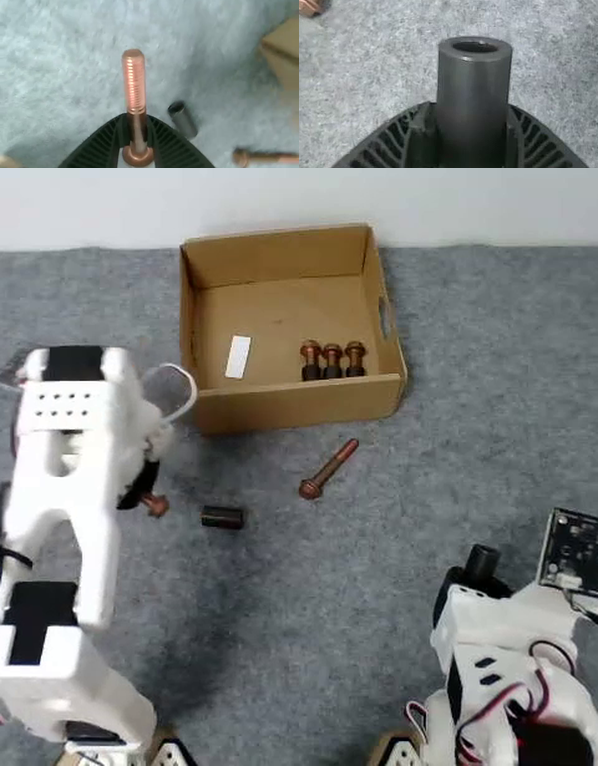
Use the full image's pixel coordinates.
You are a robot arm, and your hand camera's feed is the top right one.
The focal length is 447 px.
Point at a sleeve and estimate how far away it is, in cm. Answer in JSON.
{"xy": [473, 107], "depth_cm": 11.7}
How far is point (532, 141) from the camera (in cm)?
11.5
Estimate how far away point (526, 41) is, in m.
0.26
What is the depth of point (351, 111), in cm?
25.9
